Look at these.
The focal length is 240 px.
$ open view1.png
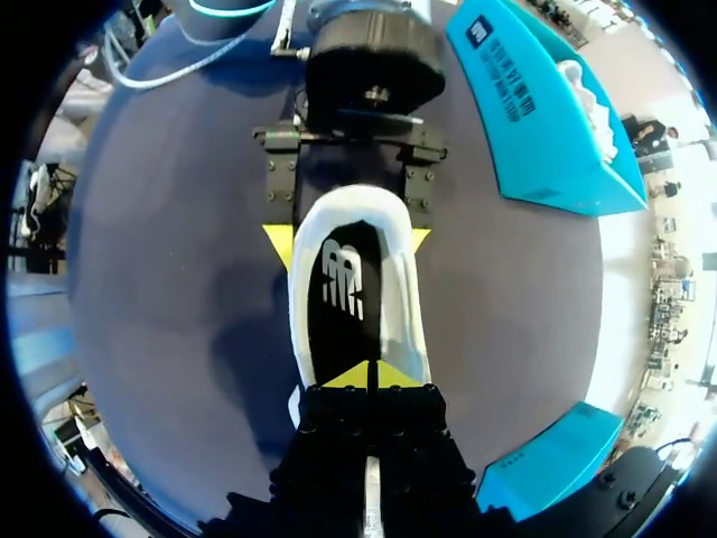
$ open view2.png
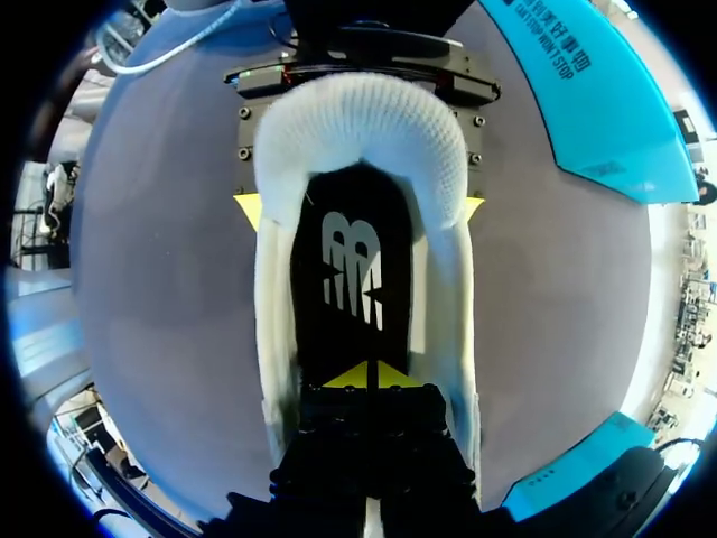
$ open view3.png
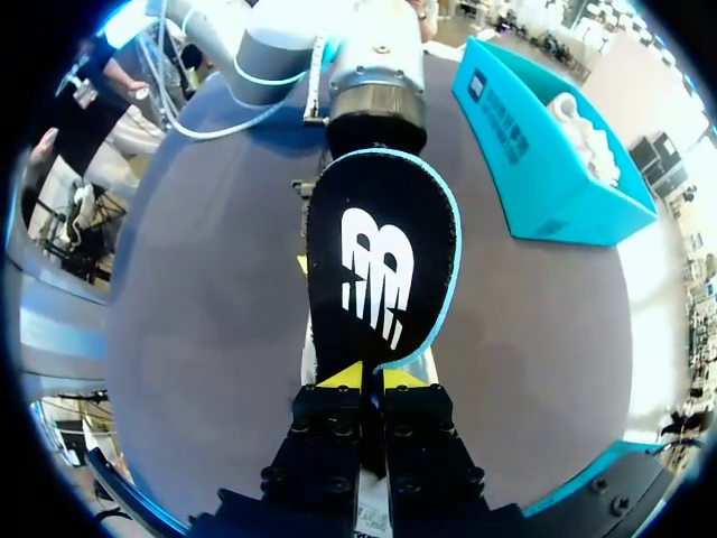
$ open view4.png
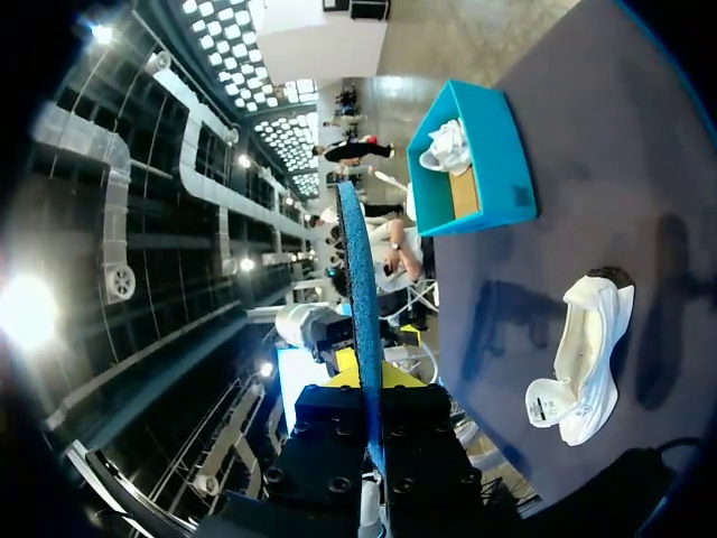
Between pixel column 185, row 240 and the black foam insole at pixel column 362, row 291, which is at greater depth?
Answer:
Pixel column 185, row 240
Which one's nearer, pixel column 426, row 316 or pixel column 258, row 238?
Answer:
Pixel column 426, row 316
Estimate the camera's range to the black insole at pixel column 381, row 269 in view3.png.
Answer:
0.104 m
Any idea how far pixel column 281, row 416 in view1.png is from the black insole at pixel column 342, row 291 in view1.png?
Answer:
0.147 m
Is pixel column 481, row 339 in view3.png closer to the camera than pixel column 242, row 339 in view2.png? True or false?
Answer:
False
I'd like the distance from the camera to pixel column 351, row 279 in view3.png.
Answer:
0.108 m
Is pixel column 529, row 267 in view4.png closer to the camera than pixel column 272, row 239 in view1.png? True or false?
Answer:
False
